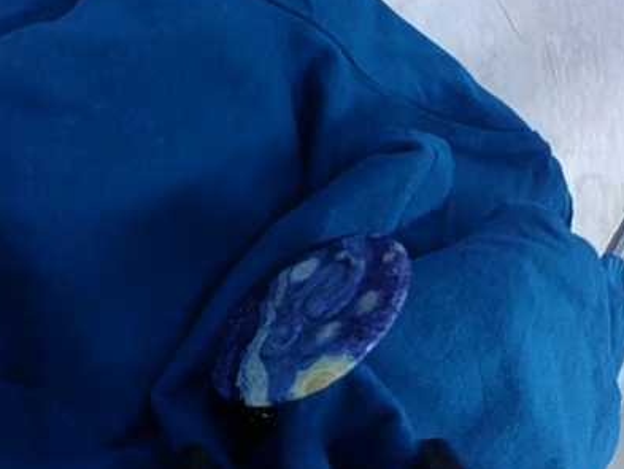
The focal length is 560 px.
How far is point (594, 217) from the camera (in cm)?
32.4
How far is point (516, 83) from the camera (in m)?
0.249
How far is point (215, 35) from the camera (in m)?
0.118
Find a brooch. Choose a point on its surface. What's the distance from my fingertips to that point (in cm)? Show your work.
Where the fingertips would meet: pixel (303, 468), depth ~ 9.3 cm
Brooch: pixel (315, 317), depth ~ 10.2 cm
Forward = object depth - fingertip depth = 10.2 - 9.3 = 0.9 cm
Right of the fingertips ~ 0.2 cm
Down from the fingertips ~ -2.7 cm
Total distance = sqrt(forward**2 + right**2 + down**2) = sqrt(0.9**2 + 0.2**2 + (-2.7)**2) = 2.9 cm
